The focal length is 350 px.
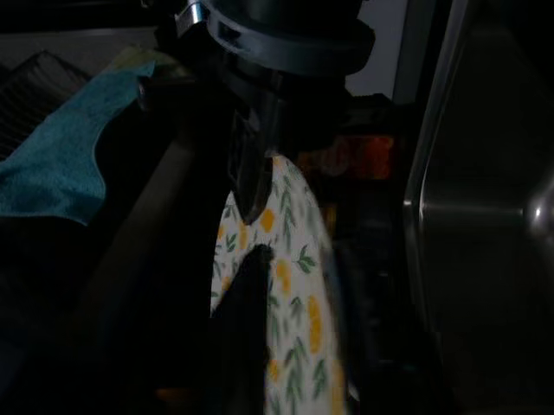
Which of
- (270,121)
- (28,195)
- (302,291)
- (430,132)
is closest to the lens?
(302,291)

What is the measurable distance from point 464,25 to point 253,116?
384mm

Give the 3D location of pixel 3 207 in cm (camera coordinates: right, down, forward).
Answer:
(-31.1, 0.4, 39.3)

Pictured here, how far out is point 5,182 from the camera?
16.13 inches

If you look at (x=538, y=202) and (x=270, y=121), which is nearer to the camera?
(x=270, y=121)

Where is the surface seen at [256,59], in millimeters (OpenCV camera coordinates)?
(-9, -56, 135)

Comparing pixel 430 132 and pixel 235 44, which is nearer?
pixel 235 44

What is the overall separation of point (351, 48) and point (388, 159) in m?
0.58

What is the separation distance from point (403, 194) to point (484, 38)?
0.30 meters

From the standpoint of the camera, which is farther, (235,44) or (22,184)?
(22,184)

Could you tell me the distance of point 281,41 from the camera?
0.419 feet

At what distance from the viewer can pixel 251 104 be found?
0.15 m

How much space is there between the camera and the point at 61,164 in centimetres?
43.1

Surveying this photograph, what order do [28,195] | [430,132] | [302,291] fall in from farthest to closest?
[430,132], [28,195], [302,291]

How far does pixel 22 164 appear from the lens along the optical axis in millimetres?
423

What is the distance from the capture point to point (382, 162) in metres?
0.69

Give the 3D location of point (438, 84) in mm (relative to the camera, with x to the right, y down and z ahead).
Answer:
(221, -166, 482)

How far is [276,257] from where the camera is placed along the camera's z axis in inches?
5.03

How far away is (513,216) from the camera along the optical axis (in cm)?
55.7

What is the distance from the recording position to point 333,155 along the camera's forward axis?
27.83 inches

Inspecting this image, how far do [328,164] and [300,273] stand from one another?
62.0 centimetres

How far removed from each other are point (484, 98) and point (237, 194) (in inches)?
16.30

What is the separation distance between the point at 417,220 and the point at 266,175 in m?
0.49
